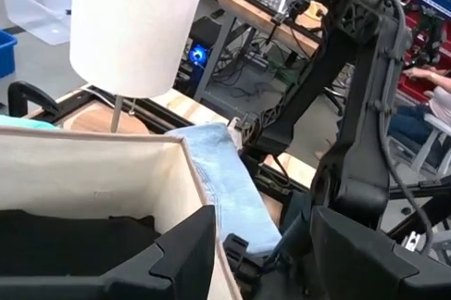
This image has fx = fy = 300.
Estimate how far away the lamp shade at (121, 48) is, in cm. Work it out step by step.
Physical size: about 15.6 cm
Opposite edges: (70, 48), (183, 48)
Size in the image = 183 - 70 = 113 px
Distance = focal length * physical size / size in the image = 300 * 15.6 / 113 = 41.4 cm
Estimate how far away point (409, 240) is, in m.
0.644
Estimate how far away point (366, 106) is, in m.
0.332
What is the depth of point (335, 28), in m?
0.409
